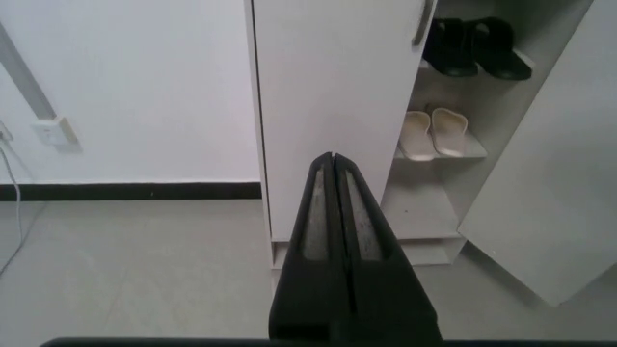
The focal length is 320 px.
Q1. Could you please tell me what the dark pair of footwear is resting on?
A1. The dark footwear is resting on a shelf inside an open white cabinet.

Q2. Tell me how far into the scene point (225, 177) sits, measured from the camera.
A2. about 937 millimeters

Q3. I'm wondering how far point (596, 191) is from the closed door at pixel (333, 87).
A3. about 454 millimeters

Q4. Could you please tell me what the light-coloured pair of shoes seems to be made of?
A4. The light-coloured shoes seem to be made of rubber or soft plastic.

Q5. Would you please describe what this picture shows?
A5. The picture shows a white cabinet with one door open and two pairs of footwear on its shelves, standing on a pale floor near a white wall with a black baseboard, with a dark gripper in the foreground.

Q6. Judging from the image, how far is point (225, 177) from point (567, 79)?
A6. about 801 millimeters

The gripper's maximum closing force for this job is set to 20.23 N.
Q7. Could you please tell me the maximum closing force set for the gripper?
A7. The maximum closing force is set to 20.23 N.

